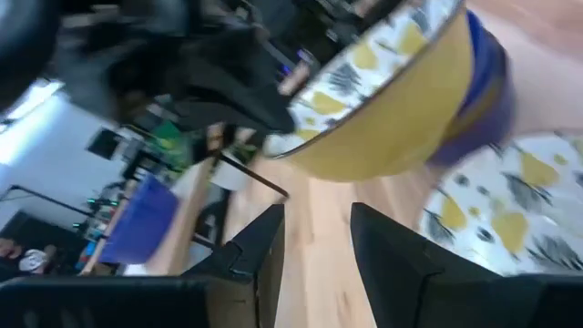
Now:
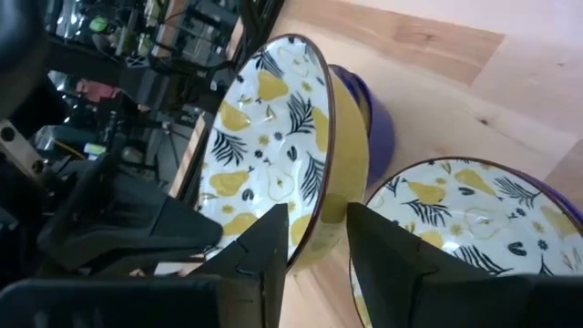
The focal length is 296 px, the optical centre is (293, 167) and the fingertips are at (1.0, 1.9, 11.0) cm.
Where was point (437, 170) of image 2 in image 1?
[563, 146]
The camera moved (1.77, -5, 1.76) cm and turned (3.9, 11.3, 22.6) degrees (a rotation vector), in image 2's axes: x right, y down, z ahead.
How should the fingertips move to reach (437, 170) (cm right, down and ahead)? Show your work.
Match in image 1: (563, 146)
Lens distortion: small
Corrected for the turn = (563, 146) rotated by (-3.9, -11.3, -22.6) degrees = (450, 90)
Shift in y = 90 - 170 = -80 px
Pixels from centre = 90 - 167 = -77 px
Depth = (focal length * move down - pixels from centre * move ahead) / shift = (296 * (-5) - (-77) * 1.76) / (-80) = (-1480 - (-135.52)) / (-80) = -1344.48 / (-80) = 16.8 cm
Right of the camera = (x - centre x) * depth / focal length = (437 - 293) * 16.8 / 296 = 8.2 cm
Down from the camera = (y - centre y) * depth / focal length = (170 - 167) * 16.8 / 296 = 0.2 cm
From the fingertips = (right, down, depth) - fingertips = (8.2, 0.2, 16.8) - (1.0, 1.9, 11.0) = (7.2, -1.7, 5.8) cm
Is that point where the fingertips would close? no
